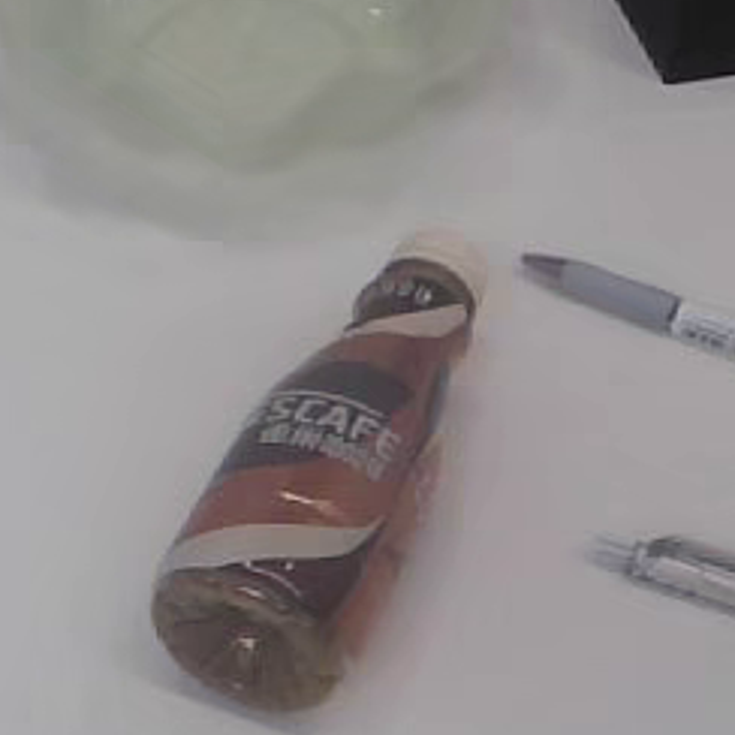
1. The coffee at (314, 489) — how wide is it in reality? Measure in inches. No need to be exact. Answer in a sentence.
I'd estimate 2 inches.
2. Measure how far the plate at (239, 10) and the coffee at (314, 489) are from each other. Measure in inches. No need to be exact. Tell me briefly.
12 inches
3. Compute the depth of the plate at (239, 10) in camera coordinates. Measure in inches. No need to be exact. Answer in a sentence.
It's 24 inches away.
